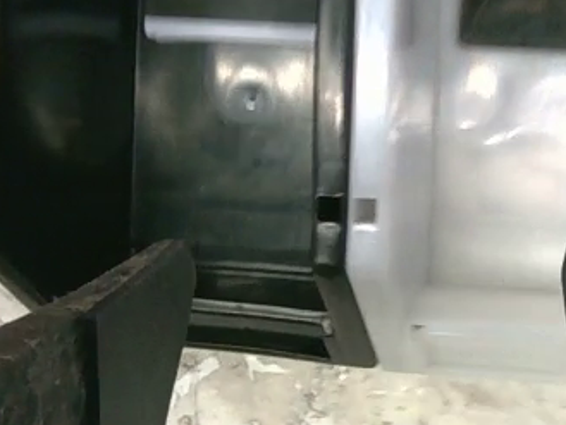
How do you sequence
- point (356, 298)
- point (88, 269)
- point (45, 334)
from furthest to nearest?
point (88, 269)
point (356, 298)
point (45, 334)

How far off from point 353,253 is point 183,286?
0.208 ft

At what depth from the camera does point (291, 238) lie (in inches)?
11.36

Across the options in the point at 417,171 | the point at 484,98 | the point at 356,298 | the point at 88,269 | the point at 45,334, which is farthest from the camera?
the point at 88,269

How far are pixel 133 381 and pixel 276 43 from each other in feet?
0.612

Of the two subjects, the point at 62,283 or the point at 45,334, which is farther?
the point at 62,283

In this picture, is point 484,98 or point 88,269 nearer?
point 484,98

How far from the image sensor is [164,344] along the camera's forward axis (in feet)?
0.453

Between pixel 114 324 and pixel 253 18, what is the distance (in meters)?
0.196

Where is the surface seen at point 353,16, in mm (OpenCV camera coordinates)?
(19, -52, 195)

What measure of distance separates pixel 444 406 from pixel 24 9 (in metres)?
0.196

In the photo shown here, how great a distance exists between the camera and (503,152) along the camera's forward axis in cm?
25.8

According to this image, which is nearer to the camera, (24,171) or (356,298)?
(356,298)

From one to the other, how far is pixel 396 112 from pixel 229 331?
0.100 metres

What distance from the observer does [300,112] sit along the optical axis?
285 mm

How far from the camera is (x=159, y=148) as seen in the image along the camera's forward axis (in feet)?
1.004

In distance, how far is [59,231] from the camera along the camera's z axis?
0.888 feet

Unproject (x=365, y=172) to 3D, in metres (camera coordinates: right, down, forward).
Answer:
(0.022, -0.011, 0.198)

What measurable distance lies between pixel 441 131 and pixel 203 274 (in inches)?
3.96

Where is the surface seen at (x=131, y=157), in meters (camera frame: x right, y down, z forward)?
(-0.058, -0.022, 0.307)

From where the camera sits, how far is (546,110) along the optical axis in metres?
0.252

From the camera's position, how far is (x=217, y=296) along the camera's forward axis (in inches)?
10.33

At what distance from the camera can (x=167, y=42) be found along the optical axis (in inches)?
11.90
